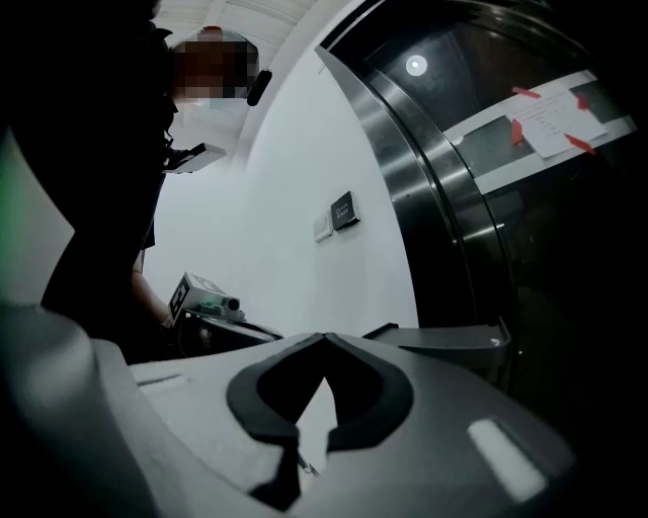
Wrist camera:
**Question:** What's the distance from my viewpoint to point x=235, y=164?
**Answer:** That's 2.53 meters.

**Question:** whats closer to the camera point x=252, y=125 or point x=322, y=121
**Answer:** Point x=322, y=121 is in front.

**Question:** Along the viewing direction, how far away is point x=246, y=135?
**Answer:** I'd say 2.62 meters.

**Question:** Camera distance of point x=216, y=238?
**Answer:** Maybe 2.08 meters.

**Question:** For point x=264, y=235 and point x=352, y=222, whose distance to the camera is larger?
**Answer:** The more distant is point x=264, y=235.

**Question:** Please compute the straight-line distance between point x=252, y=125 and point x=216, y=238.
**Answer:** approx 2.62 meters

